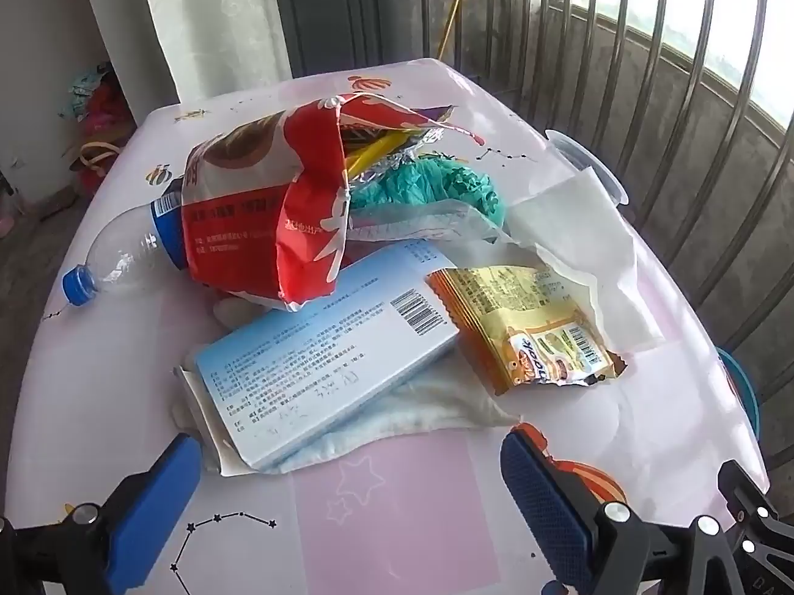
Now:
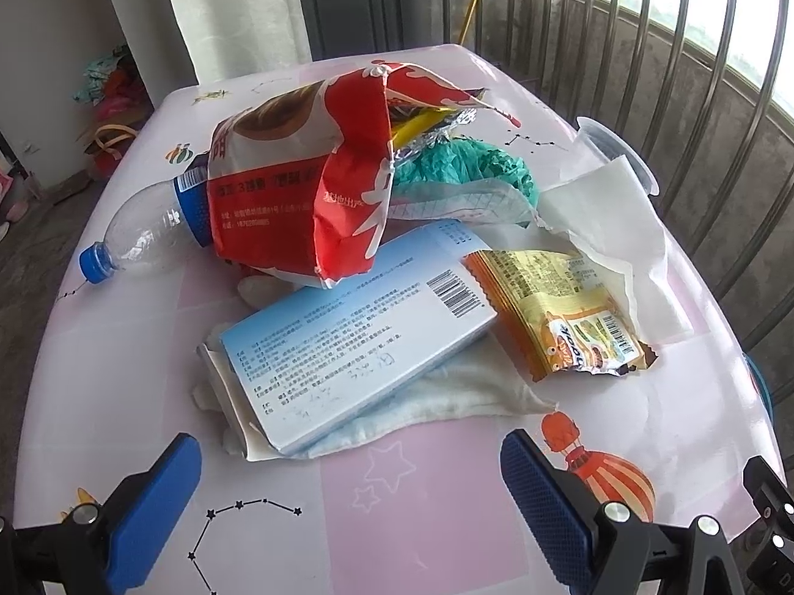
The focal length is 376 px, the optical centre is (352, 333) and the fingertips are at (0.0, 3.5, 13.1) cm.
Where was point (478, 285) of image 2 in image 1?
[441, 303]
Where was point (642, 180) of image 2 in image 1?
[610, 191]
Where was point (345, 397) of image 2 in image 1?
[313, 415]
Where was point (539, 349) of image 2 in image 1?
[500, 364]
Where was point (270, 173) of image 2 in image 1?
[238, 200]
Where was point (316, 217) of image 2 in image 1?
[279, 244]
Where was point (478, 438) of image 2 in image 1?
[447, 451]
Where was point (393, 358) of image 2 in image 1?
[358, 376]
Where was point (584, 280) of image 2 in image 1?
[550, 293]
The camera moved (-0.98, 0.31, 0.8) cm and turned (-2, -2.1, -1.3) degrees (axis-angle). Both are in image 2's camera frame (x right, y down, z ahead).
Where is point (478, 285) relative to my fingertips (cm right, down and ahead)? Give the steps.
Match in image 1: (441, 303)
Lens distortion: too large to triangulate
Depth by eye ≈ 18.4 cm
Right of the camera ≈ 6.5 cm
Down from the camera ≈ -2.4 cm
From the fingertips = (right, down, depth) - fingertips = (6.5, -2.4, 18.4) - (0.0, 3.5, 13.1) = (6.5, -5.9, 5.3) cm
Between the fingers? no
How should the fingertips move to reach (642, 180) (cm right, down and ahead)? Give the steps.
Match in image 1: (610, 191)
Lens distortion: too large to triangulate
Depth by eye ≈ 18.7 cm
Right of the camera ≈ 20.2 cm
Down from the camera ≈ -10.7 cm
From the fingertips = (right, down, depth) - fingertips = (20.2, -10.7, 18.7) - (0.0, 3.5, 13.1) = (20.2, -14.2, 5.6) cm
Between the fingers? no
